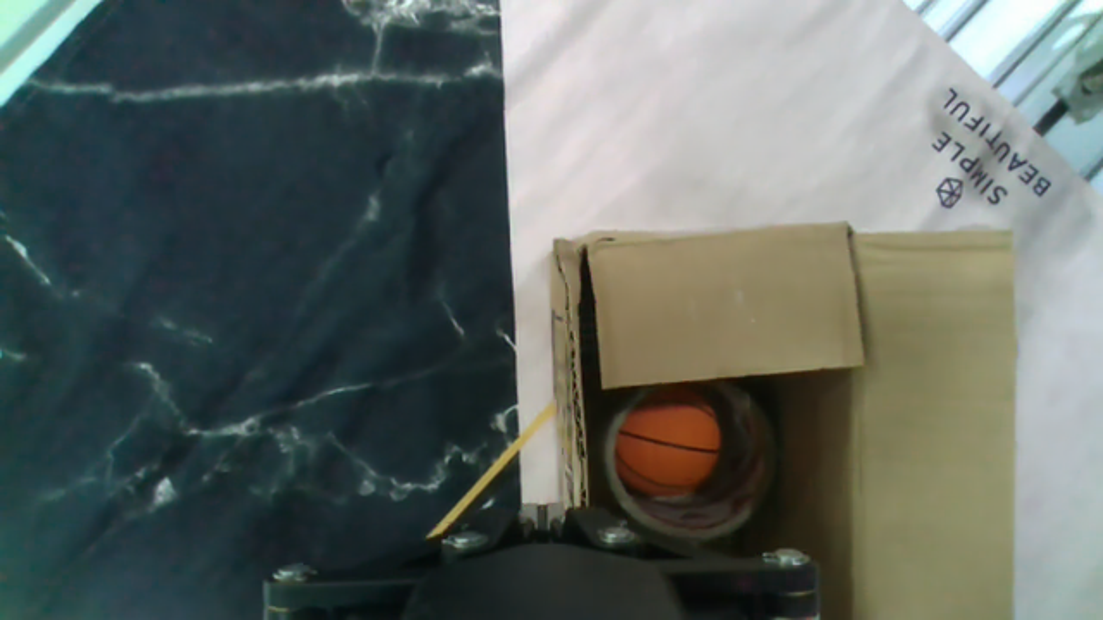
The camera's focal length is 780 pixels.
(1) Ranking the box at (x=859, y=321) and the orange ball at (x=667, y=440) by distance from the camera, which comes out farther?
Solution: The orange ball
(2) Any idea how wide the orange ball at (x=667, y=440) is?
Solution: 2.0 in
